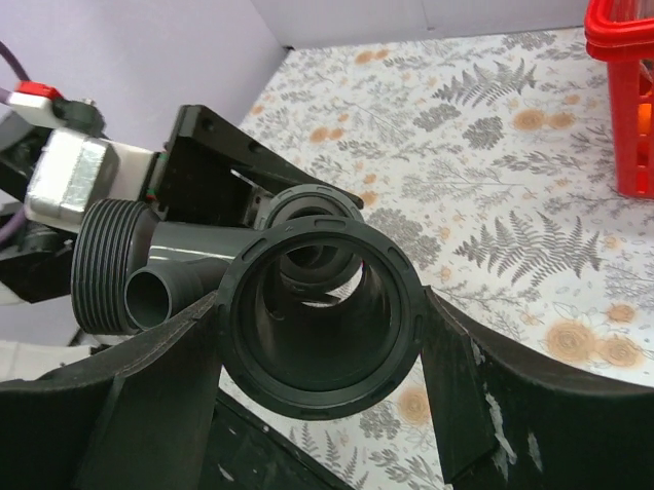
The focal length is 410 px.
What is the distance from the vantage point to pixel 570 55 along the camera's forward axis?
1.908ft

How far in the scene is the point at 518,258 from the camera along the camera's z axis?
472 mm

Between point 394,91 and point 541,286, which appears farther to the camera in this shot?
point 394,91

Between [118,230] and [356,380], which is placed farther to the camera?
[118,230]

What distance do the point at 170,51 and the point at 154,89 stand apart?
8.4 centimetres

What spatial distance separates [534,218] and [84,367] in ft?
1.669

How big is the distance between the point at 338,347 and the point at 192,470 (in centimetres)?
6.8

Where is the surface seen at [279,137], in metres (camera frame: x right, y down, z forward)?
(-0.097, -0.218, 0.818)

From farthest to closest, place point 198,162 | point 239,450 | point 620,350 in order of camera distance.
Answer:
point 239,450 > point 620,350 > point 198,162

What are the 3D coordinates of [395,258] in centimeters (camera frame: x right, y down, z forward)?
(2.2, 0.4, 13.3)

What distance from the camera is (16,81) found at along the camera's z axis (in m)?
0.641

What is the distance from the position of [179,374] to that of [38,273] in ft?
0.919

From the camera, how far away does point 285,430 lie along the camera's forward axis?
0.501 metres

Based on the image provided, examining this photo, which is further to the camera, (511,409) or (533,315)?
(533,315)

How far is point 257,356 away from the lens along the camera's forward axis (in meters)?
0.139

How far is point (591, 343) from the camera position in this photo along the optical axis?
396mm

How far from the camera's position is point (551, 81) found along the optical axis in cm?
57.4

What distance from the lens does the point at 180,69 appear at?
32.85 inches

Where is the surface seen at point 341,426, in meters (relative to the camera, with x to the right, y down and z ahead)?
(0.017, 0.214, 0.471)

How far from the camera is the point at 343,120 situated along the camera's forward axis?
0.749m

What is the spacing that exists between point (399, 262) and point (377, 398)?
4.6 cm

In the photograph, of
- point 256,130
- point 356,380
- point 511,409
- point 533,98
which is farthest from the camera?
point 256,130

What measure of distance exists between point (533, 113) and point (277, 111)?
0.510 meters
